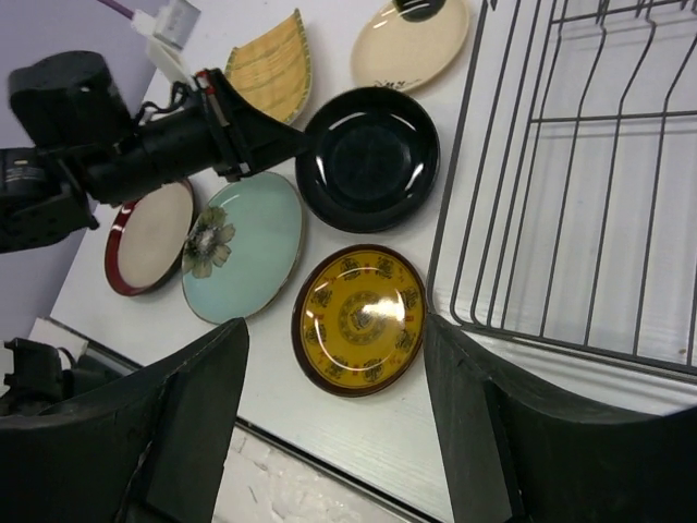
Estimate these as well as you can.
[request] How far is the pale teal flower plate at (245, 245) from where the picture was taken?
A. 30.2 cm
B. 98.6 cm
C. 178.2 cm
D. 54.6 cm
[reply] D. 54.6 cm
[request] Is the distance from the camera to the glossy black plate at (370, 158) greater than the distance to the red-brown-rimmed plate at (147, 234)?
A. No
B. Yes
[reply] A. No
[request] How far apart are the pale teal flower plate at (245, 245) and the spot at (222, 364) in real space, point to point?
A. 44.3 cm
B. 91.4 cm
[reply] A. 44.3 cm
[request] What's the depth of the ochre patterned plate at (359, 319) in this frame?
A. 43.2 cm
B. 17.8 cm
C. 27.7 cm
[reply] A. 43.2 cm
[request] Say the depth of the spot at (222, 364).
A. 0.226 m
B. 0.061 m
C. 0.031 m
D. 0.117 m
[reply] D. 0.117 m
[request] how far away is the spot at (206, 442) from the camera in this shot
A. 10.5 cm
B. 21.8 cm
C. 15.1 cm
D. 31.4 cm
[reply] A. 10.5 cm
